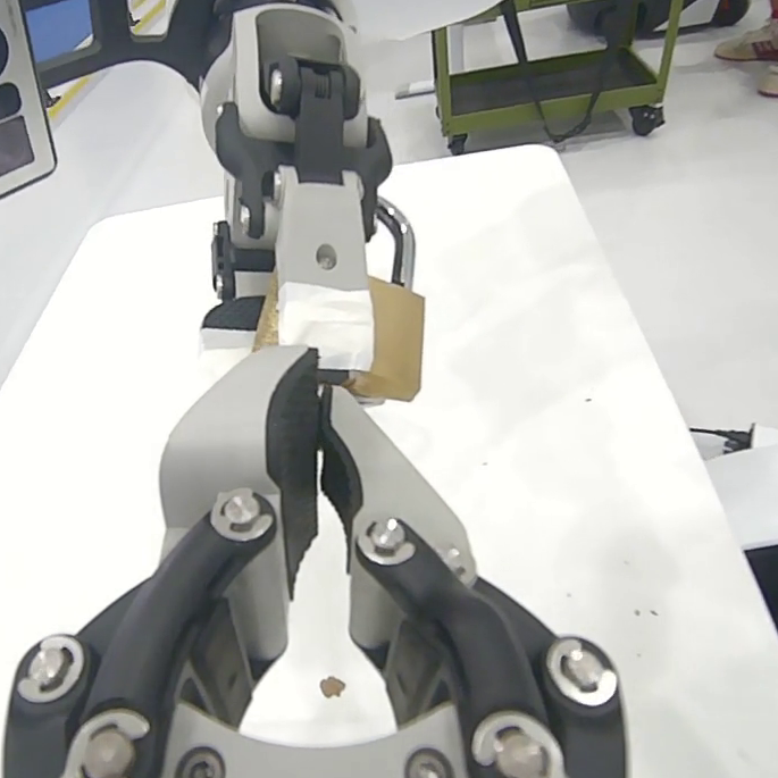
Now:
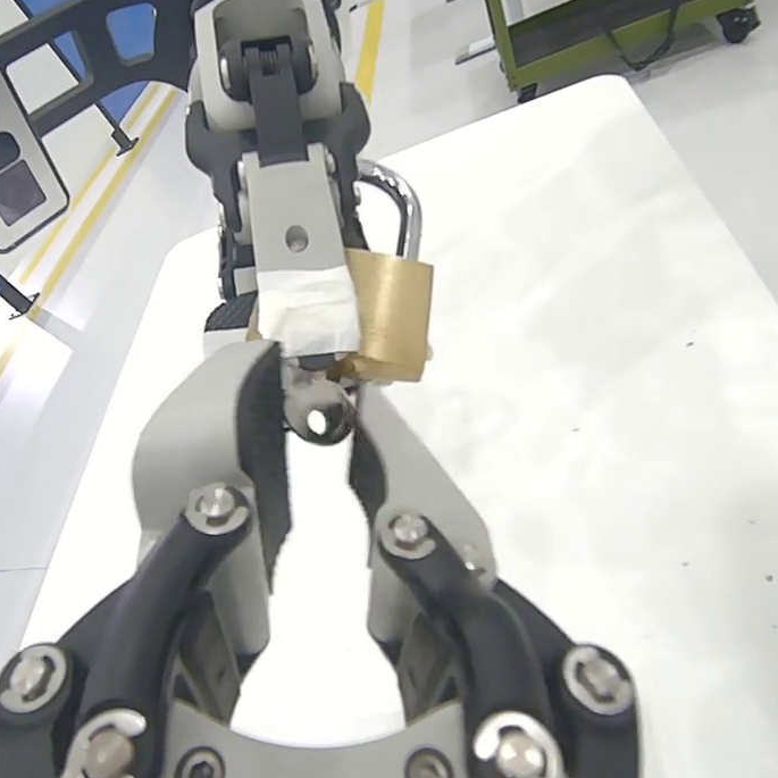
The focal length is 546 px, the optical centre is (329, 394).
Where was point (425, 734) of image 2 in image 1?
on the gripper
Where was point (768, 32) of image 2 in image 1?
[670, 131]
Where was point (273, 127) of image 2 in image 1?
[312, 147]
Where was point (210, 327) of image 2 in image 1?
[208, 324]
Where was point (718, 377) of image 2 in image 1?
[610, 432]
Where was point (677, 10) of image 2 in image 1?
[598, 96]
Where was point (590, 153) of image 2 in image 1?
[520, 213]
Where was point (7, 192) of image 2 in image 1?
out of view
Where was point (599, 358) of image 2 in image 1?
[511, 401]
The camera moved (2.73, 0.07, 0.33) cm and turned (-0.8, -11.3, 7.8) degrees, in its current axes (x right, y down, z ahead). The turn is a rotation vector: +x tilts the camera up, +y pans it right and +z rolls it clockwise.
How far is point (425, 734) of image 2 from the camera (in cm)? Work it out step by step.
Match in image 1: it moves with the camera, so can't triangulate
Estimated depth ≈ 6.1 cm
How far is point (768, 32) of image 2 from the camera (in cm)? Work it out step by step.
Match in image 1: (670, 131)
Lens distortion: too large to triangulate
Estimated depth ≈ 141.1 cm
